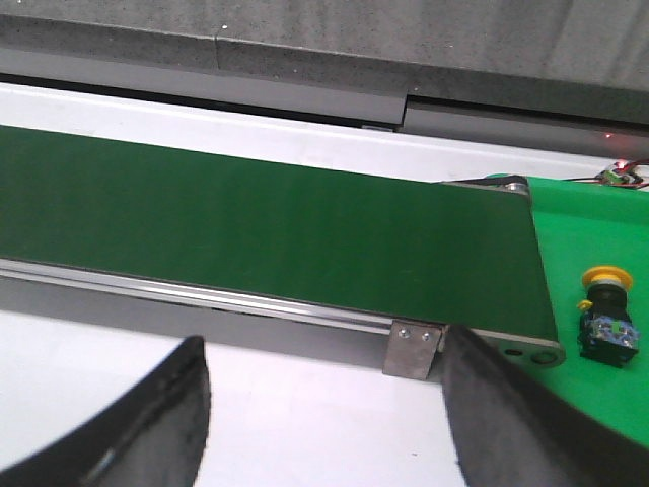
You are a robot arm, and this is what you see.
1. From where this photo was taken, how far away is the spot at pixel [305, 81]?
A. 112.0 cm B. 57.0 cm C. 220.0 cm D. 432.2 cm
B
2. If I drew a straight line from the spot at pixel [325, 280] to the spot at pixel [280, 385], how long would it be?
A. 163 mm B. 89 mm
B
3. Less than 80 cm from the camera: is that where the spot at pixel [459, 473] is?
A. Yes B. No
A
